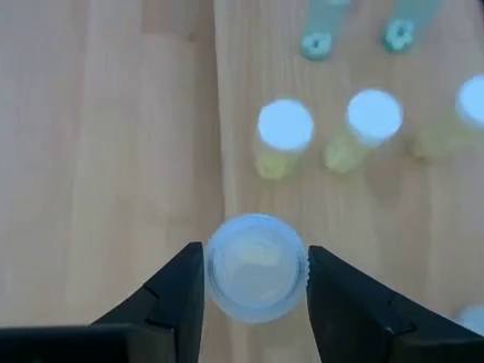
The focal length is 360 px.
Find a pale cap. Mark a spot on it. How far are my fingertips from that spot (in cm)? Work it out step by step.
Where the fingertips would meet: pixel (262, 264), depth ≈ 11.0 cm
Pale cap: pixel (252, 266), depth ≈ 10.2 cm
Forward = object depth − fingertip depth = 10.2 − 11.0 = -0.8 cm
Right of the fingertips ≈ -0.3 cm
Down from the fingertips ≈ -0.1 cm
Total distance = √(forward² + right² + down²) = √((-0.8)² + (-0.3)² + (-0.1)²) = 0.9 cm
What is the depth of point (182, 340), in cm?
6.5
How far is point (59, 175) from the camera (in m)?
0.28
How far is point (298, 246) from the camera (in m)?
0.10
